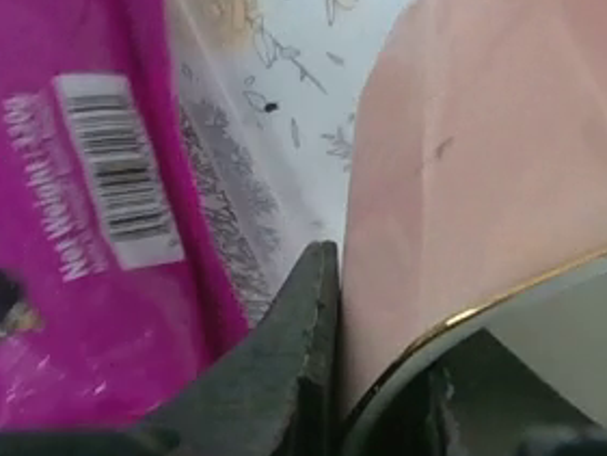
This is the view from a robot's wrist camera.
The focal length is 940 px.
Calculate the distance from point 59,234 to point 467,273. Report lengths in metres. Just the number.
0.124

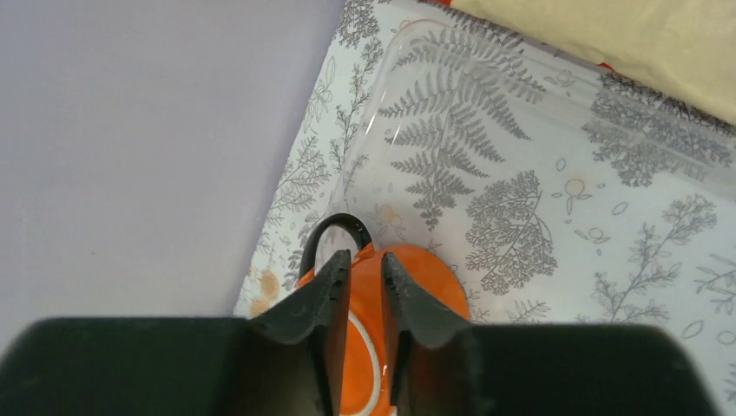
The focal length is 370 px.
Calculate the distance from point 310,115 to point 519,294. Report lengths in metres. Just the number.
0.203

